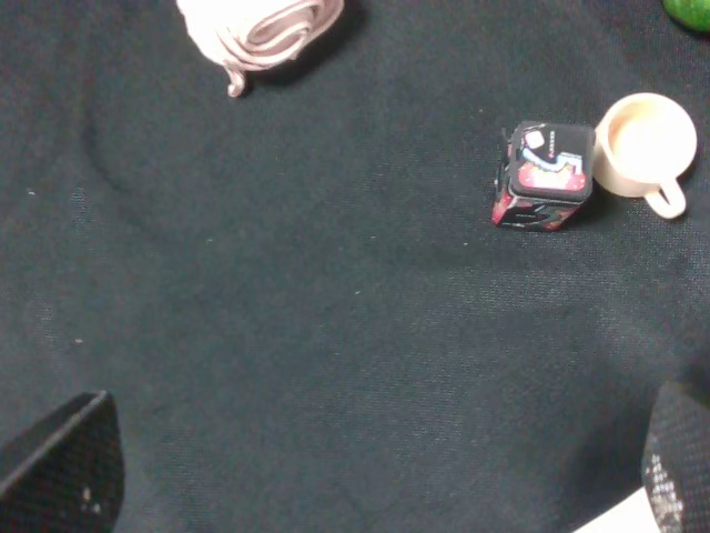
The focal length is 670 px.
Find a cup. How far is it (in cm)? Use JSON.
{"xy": [647, 138], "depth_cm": 42.7}
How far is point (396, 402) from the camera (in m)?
0.41
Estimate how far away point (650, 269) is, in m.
0.42
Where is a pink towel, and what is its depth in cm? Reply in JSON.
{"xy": [245, 36], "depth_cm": 40.1}
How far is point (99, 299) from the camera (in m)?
0.43
